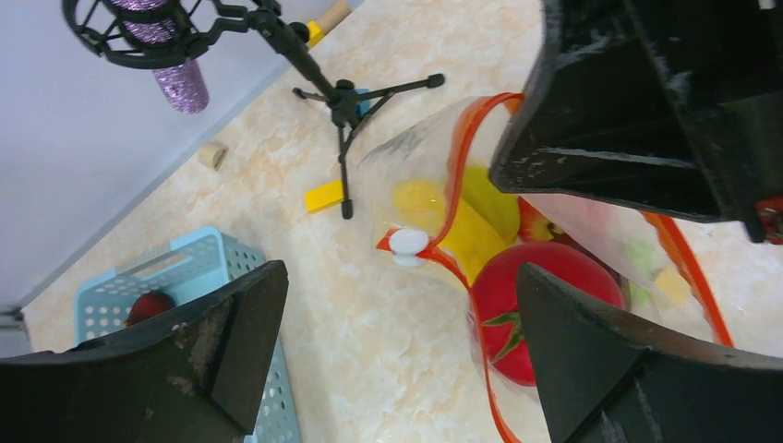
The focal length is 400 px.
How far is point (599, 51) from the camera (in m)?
0.079
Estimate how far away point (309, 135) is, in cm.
51.1
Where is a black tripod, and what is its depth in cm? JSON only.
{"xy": [343, 97], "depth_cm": 42.3}
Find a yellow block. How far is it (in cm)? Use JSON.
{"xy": [323, 196], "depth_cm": 46.9}
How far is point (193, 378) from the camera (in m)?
0.085
